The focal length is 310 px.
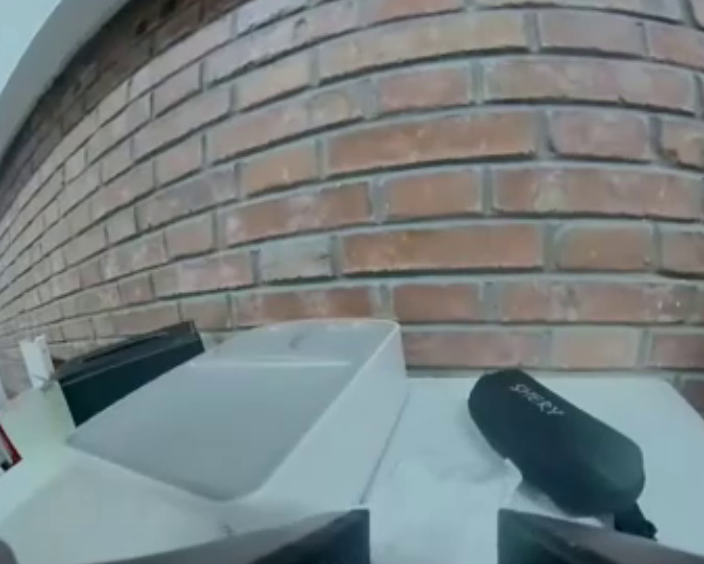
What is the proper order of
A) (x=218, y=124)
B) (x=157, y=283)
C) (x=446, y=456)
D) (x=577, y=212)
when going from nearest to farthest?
(x=446, y=456), (x=577, y=212), (x=218, y=124), (x=157, y=283)

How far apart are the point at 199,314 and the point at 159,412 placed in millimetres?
321

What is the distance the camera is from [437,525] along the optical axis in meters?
0.151

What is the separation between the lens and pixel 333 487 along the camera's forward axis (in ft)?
0.513

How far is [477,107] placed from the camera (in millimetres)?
305

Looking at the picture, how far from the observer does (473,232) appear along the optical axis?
324mm

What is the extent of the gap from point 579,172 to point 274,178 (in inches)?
13.70

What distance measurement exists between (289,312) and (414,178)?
0.233 meters

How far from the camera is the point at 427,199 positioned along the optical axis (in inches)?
13.35

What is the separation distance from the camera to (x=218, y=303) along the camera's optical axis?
487mm

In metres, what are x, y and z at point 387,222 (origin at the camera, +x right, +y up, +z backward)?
(0.038, 0.067, -0.361)

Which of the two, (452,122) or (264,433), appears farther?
(452,122)

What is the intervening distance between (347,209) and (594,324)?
0.309 metres

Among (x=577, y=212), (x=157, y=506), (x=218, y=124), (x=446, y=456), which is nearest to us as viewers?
(x=157, y=506)

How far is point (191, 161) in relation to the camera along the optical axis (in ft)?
1.528

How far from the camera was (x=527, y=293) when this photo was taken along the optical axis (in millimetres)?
307

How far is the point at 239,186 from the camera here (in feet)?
1.430

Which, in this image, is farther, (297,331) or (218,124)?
(218,124)

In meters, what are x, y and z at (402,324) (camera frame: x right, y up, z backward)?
(0.059, -0.050, -0.372)

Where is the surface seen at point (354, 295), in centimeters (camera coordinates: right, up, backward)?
(0.2, -1.6, -39.1)

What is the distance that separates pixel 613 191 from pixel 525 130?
109 millimetres

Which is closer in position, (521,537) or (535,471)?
(521,537)

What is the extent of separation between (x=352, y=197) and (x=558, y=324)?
275 millimetres
